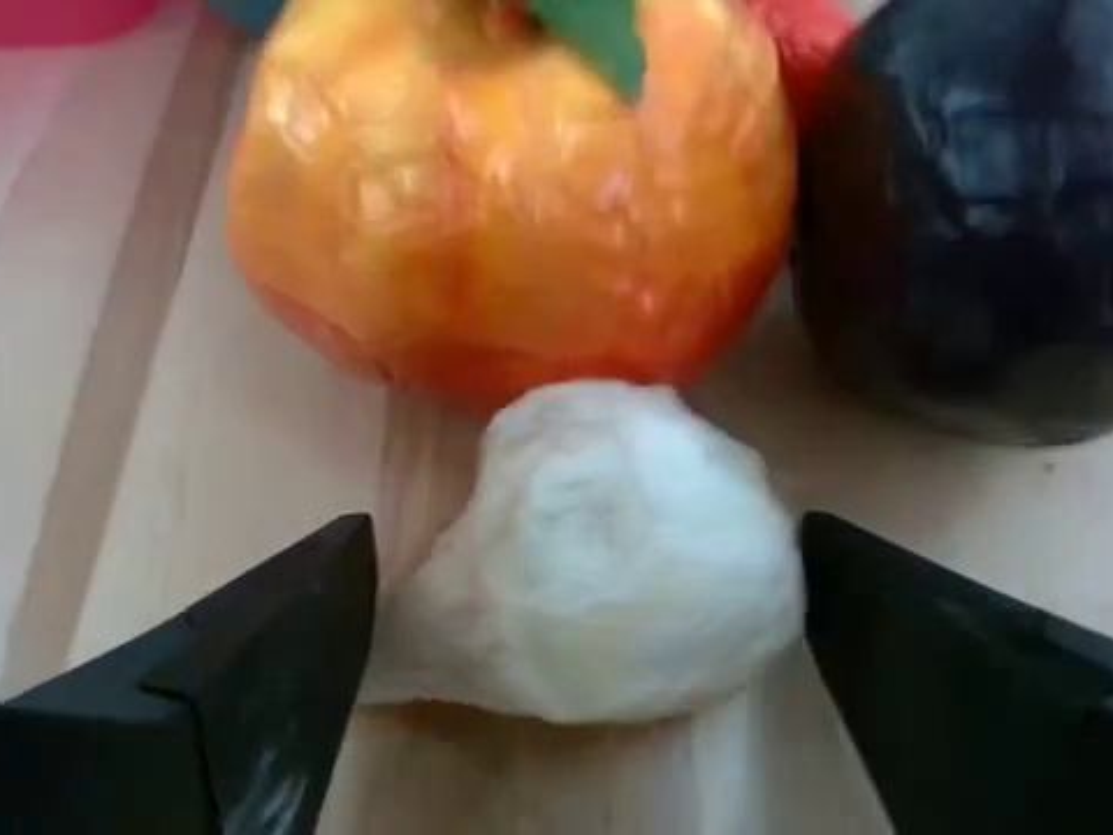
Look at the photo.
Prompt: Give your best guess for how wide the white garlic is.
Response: 1.6 inches.

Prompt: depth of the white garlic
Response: 3.1 inches.

